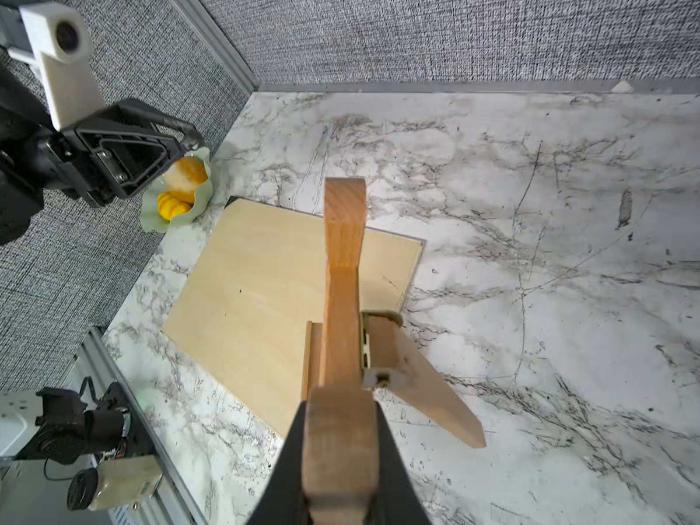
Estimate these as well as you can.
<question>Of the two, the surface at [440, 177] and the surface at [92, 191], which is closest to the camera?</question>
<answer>surface at [92, 191]</answer>
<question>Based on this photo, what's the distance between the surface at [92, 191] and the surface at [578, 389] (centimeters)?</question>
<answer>49.0</answer>
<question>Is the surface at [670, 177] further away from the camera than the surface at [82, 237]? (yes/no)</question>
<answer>no</answer>
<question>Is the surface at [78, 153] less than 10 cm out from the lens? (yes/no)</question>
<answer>no</answer>
